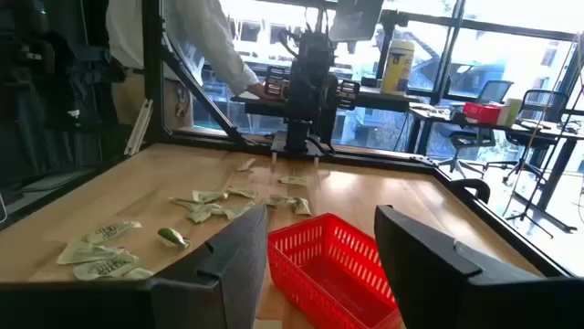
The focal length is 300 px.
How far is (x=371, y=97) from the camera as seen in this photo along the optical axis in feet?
4.003

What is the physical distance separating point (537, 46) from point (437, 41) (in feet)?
3.519

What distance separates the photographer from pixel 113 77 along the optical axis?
2.598ft

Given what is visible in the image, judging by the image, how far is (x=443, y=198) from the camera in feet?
2.107

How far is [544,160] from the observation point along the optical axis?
10.392 ft

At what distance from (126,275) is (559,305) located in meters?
0.368

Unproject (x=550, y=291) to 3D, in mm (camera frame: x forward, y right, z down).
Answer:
(41, 35, 17)

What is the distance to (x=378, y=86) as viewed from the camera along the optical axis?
1.373m

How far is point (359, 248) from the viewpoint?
14.17 inches

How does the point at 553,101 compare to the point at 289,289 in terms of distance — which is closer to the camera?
the point at 289,289

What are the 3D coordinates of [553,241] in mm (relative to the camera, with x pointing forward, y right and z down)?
(2364, 2059, 613)

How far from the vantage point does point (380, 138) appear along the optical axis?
3276mm

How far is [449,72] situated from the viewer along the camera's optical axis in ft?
11.331

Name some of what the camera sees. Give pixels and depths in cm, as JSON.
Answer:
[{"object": "bin", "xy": [319, 247], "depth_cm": 38.7}]

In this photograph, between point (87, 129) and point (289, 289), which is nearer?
point (289, 289)

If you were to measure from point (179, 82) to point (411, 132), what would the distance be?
243.1cm

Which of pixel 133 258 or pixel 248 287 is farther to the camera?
pixel 133 258

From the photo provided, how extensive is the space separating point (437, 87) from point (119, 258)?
3832 millimetres
